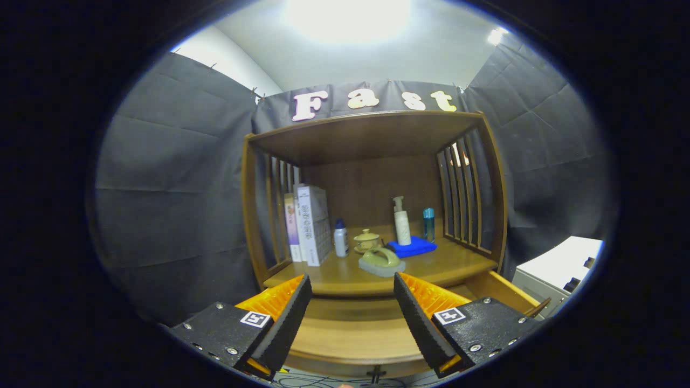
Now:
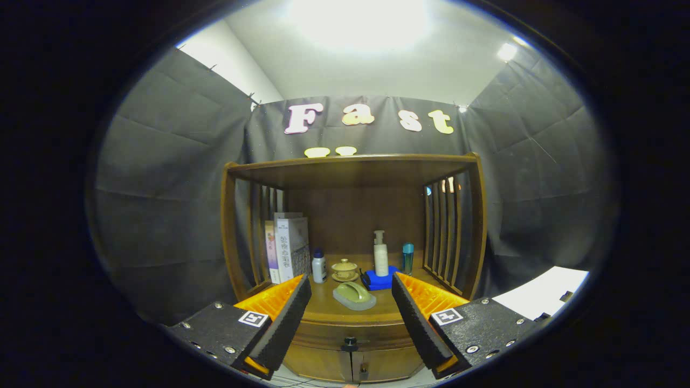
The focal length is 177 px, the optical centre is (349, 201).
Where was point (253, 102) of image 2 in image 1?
[257, 96]
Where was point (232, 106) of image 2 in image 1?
[237, 101]
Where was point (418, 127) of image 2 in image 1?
[422, 107]
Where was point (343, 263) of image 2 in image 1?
[365, 234]
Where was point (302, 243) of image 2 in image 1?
[322, 215]
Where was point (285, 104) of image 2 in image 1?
[289, 94]
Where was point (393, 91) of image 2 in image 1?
[394, 76]
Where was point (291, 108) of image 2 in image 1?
[296, 97]
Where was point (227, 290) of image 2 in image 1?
[245, 280]
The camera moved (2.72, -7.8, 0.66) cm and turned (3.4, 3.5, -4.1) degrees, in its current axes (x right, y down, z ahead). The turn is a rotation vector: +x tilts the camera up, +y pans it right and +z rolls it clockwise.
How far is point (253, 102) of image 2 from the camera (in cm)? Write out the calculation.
Match in image 1: (257, 96)
Lens distortion: too large to triangulate
Depth ≈ 124.8 cm
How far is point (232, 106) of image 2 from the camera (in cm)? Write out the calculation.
Match in image 1: (237, 101)
Lens distortion: too large to triangulate
Depth ≈ 101.1 cm
